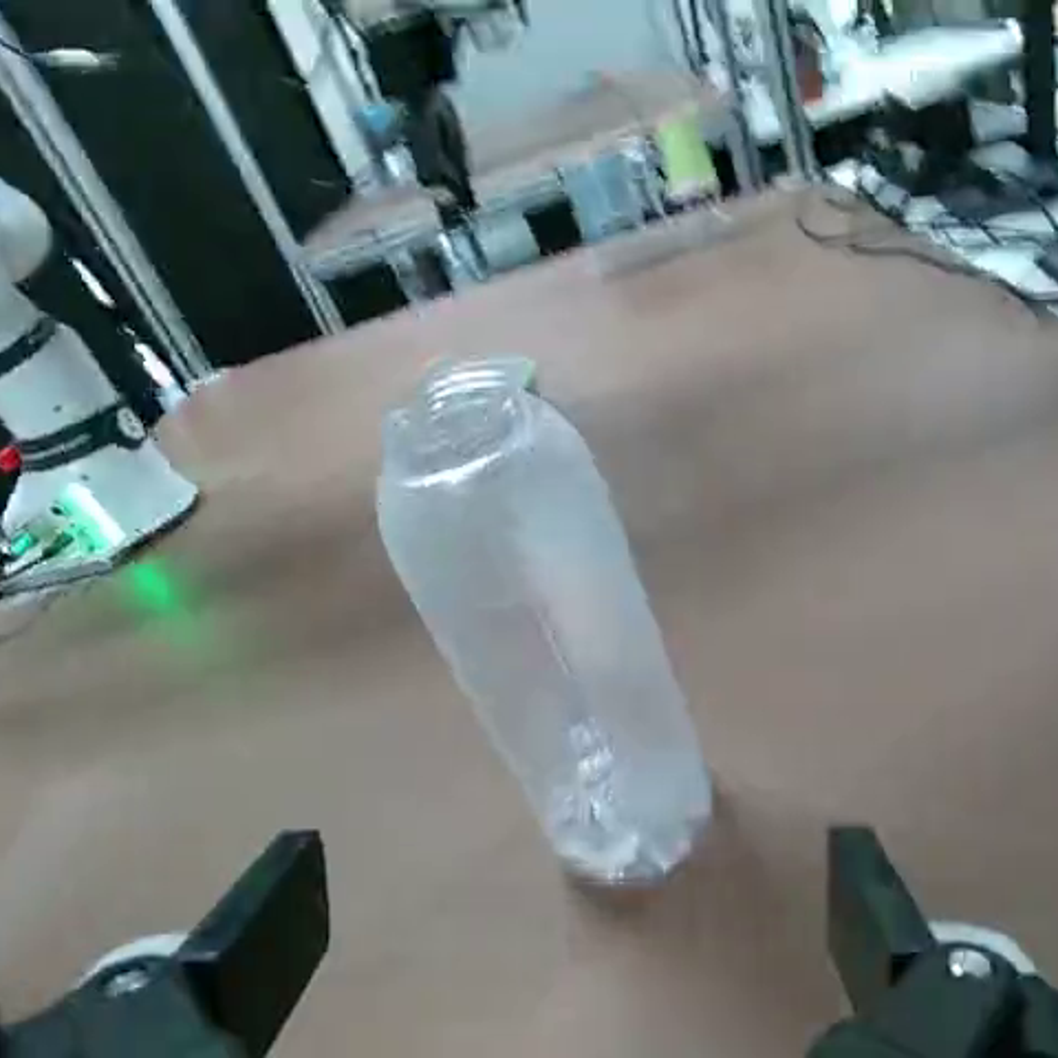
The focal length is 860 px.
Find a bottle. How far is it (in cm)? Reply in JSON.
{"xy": [499, 523], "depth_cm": 30.3}
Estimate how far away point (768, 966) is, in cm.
34.7
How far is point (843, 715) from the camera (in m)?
0.447
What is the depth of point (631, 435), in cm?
81.6
